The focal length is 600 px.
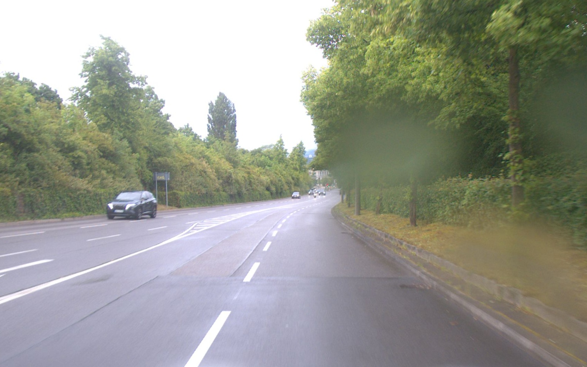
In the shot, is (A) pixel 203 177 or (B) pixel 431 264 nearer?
(B) pixel 431 264

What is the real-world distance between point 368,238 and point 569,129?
23.8 ft

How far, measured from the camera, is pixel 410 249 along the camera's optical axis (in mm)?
15009

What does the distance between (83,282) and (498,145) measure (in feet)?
57.0

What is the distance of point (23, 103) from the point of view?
112ft

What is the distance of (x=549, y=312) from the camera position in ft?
21.8

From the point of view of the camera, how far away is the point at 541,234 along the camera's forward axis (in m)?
10.9

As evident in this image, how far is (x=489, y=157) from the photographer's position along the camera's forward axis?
2655 centimetres

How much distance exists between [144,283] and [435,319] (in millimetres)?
5628

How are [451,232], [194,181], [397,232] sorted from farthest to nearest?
[194,181] → [397,232] → [451,232]

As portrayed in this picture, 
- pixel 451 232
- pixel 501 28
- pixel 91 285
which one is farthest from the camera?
pixel 451 232

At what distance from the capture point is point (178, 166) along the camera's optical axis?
184 feet

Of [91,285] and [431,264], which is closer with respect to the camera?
[91,285]

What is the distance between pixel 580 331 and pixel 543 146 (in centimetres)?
1643

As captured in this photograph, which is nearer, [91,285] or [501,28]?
[501,28]

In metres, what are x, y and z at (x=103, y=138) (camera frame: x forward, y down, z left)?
(42.91, -3.02, 13.44)

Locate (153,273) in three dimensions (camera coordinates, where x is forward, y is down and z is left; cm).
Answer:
(1241, 177, 289)

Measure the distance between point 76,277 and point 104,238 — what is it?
10655mm

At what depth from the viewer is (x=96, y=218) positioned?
36.3 m

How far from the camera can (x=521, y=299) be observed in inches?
293

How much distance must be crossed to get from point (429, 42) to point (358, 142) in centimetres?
2304

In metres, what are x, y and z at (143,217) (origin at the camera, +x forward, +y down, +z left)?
(35.66, 1.89, 8.85)

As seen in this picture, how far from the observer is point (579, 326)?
5.89m
